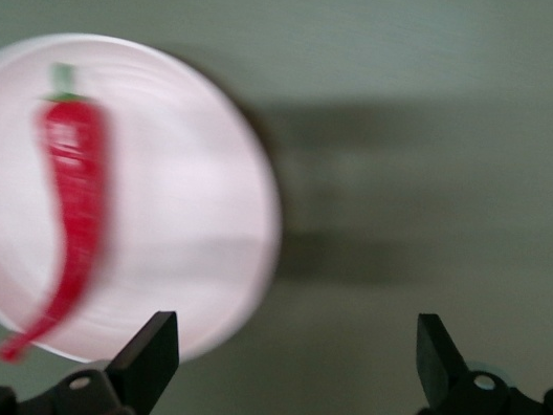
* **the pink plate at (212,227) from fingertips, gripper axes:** left 2.3 in; up 0.8 in; forward 3.2 in
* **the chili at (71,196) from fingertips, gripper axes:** left 5.2 in; up 1.6 in; forward 2.6 in
